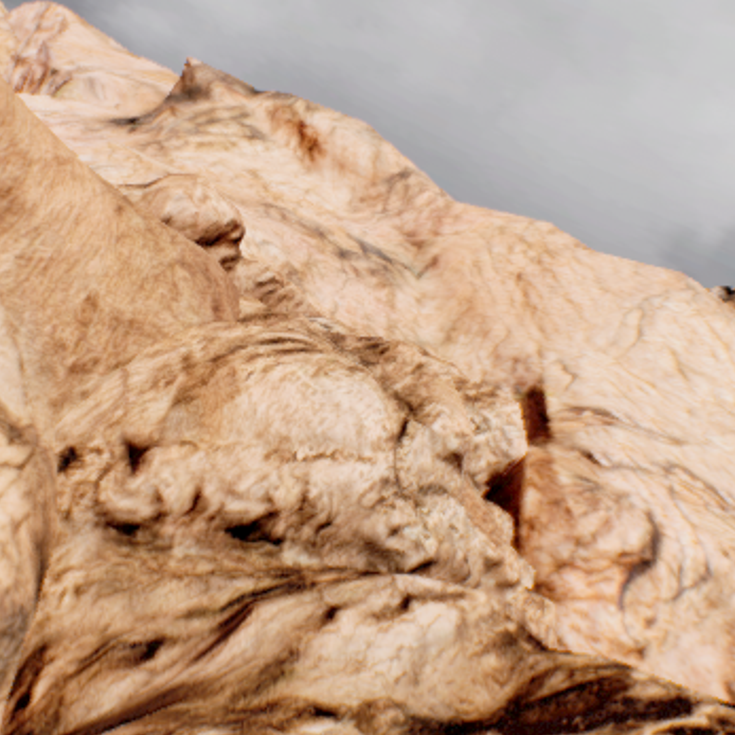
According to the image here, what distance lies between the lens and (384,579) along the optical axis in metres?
8.25

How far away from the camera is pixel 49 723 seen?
7.78 metres

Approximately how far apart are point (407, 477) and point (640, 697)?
17.1 ft

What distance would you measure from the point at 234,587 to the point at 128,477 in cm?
233

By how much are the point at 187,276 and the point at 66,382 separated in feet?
9.75

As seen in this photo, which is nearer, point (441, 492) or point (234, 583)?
point (234, 583)

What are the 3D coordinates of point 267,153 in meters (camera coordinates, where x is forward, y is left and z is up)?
(31.35, 4.88, 10.42)

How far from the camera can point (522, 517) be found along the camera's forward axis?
16.7 meters

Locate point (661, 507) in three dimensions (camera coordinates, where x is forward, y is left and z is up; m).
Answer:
(16.48, -6.40, -2.93)

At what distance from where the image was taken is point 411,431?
37.4 ft

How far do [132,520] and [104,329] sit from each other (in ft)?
10.5

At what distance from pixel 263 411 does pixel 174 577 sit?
2501 mm

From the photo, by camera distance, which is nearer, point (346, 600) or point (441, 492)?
point (346, 600)

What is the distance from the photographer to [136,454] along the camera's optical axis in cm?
1010

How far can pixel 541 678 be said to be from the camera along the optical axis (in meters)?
7.45

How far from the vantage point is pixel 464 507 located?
1236cm

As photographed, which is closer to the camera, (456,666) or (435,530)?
(456,666)

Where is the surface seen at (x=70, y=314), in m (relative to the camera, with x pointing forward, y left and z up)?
(10.44, 4.80, 0.87)

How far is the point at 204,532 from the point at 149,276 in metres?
4.54

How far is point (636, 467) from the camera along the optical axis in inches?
684

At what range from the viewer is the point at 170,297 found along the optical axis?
38.3 ft

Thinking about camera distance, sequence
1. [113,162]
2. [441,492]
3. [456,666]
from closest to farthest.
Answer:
1. [456,666]
2. [441,492]
3. [113,162]

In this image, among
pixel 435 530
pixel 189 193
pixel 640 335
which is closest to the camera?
pixel 435 530
